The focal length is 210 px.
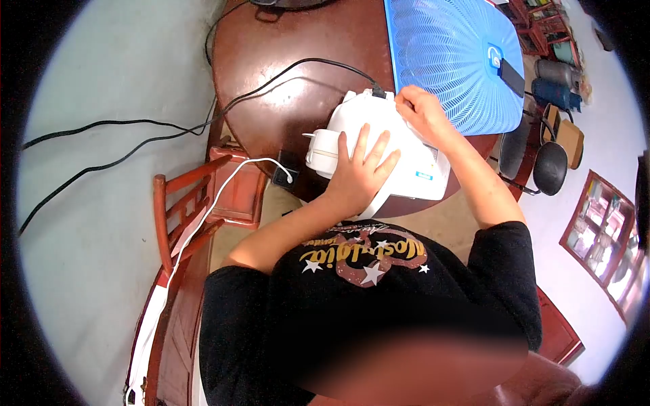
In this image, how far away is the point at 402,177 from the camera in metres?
0.360

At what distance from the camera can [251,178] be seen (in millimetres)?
875

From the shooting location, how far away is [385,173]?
1.113 feet

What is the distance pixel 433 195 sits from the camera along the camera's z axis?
1.334 feet

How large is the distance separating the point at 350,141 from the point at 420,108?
0.133 m

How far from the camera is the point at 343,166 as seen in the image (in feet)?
1.120

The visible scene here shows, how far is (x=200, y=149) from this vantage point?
0.737 m

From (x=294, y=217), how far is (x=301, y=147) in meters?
0.302

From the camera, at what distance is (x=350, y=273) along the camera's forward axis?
24.2cm

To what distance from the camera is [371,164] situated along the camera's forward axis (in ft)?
1.099

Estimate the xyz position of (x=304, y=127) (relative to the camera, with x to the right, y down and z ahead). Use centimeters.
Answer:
(-8.5, -20.9, 53.9)

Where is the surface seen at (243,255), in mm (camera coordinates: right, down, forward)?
(-141, 79, 289)

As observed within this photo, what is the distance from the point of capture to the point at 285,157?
568mm

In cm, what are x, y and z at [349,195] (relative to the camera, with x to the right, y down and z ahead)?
(2.3, -1.3, 33.7)
